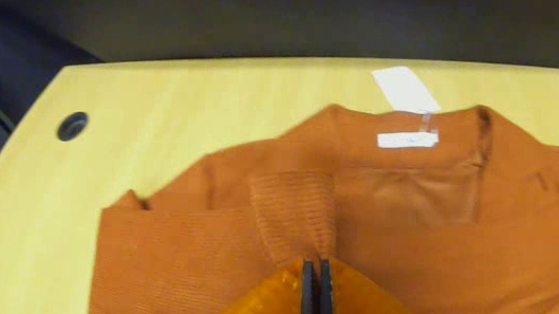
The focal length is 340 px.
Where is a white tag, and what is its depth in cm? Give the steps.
Pixel: (391, 140)
Opposite edges: (377, 140), (438, 140)
Size in pixels = 438 - 377 = 61 px
Physical size ≈ 5.8 cm
Distance from the camera = focal length × physical size / size in pixels = 340 × 5.8 / 61 = 32.3 cm
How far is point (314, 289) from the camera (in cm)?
11.4
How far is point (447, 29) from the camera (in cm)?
33.2
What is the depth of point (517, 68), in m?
0.384
